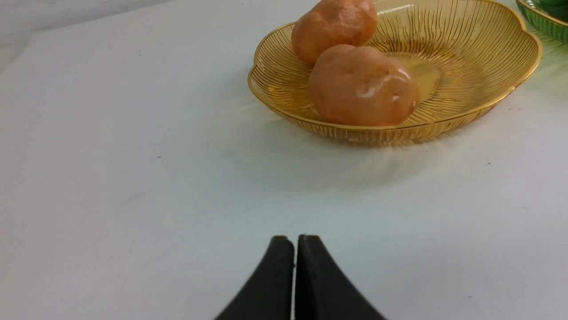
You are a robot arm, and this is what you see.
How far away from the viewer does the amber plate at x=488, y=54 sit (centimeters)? 34.7 centimeters
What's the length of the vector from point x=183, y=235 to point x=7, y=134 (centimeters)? 28.4 centimeters
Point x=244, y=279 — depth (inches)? 10.2 inches
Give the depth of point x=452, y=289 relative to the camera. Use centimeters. 23.4 centimeters
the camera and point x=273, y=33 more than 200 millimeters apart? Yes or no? yes
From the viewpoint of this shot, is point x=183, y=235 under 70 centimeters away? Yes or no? yes
